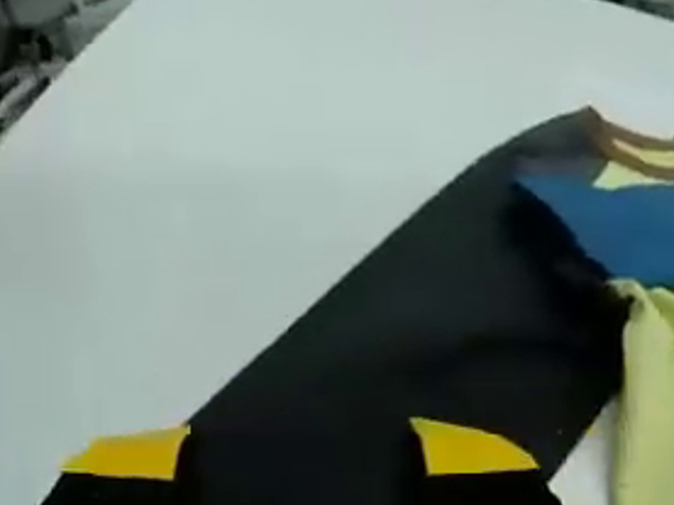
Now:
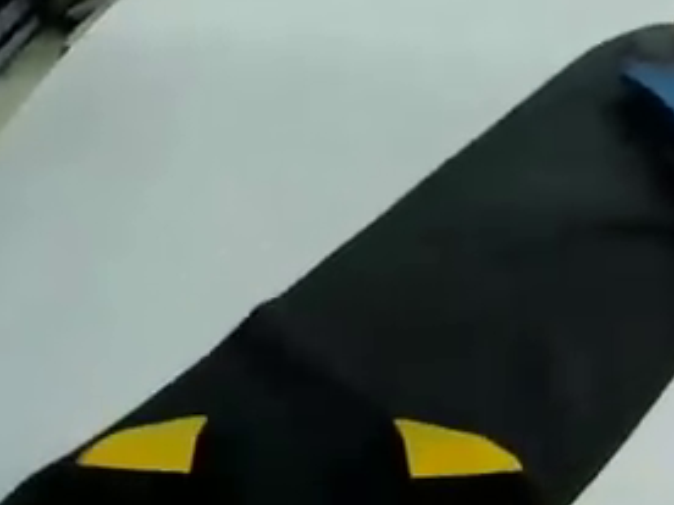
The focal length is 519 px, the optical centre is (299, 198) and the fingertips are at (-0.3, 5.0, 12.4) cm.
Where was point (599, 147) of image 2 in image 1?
[485, 257]
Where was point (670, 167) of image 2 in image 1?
[553, 276]
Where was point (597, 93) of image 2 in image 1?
[487, 203]
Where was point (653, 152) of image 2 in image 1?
[537, 262]
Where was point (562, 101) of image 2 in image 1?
[452, 210]
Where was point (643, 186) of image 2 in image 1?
[527, 297]
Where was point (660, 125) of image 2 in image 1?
[546, 234]
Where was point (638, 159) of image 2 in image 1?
[523, 270]
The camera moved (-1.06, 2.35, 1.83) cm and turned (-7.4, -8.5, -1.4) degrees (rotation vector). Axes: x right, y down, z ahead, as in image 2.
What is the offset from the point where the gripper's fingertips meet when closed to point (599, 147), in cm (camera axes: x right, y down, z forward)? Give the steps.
Same point in image 1: (485, 257)
Lens distortion: too large to triangulate
Estimated depth ≈ 20.5 cm
Right of the camera ≈ 13.5 cm
Down from the camera ≈ -2.3 cm
Offset = (right, down, depth) - fingertips = (13.5, -2.3, 20.5) - (-0.3, 5.0, 12.4) = (13.8, -7.3, 8.1) cm
Is that point where the fingertips would close? no
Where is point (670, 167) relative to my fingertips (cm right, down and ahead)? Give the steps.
Same point in image 1: (553, 276)
Lens distortion: too large to triangulate
Estimated depth ≈ 19.0 cm
Right of the camera ≈ 16.7 cm
Down from the camera ≈ -1.4 cm
Offset = (right, down, depth) - fingertips = (16.7, -1.4, 19.0) - (-0.3, 5.0, 12.4) = (17.0, -6.4, 6.6) cm
Is that point where the fingertips would close? no
